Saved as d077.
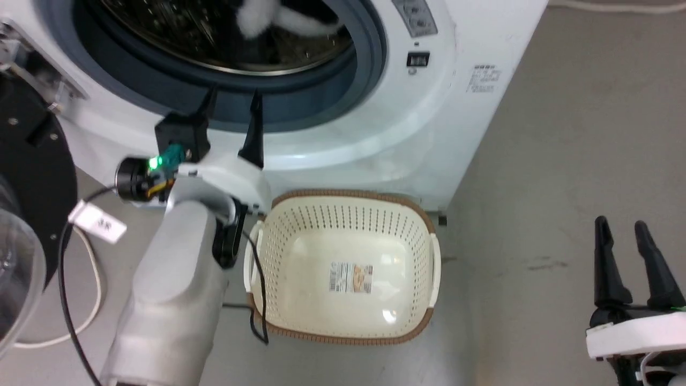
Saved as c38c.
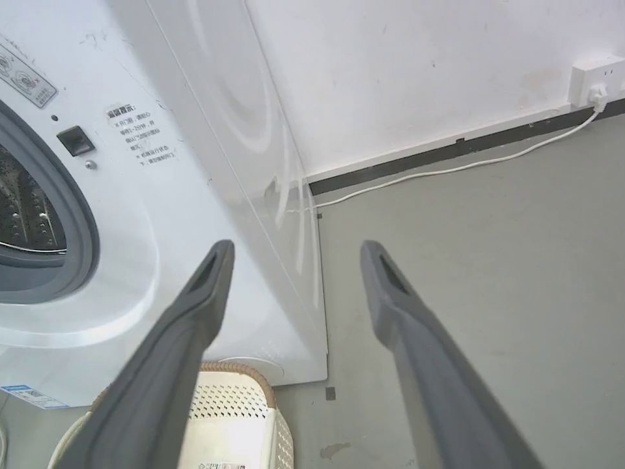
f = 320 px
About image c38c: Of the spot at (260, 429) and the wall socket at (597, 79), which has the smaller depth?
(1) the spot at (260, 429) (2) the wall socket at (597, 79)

(1) the spot at (260, 429)

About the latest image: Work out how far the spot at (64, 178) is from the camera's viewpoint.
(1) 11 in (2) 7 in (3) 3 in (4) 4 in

(1) 11 in

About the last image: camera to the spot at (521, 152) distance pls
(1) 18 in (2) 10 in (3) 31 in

(3) 31 in

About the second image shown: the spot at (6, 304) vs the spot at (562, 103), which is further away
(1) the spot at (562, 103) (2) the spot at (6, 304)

(1) the spot at (562, 103)

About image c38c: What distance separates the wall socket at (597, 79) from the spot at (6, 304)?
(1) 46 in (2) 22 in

(1) 46 in

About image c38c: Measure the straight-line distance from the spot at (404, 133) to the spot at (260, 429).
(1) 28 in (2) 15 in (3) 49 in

(1) 28 in

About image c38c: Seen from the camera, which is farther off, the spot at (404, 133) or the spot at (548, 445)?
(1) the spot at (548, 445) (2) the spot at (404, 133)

(2) the spot at (404, 133)

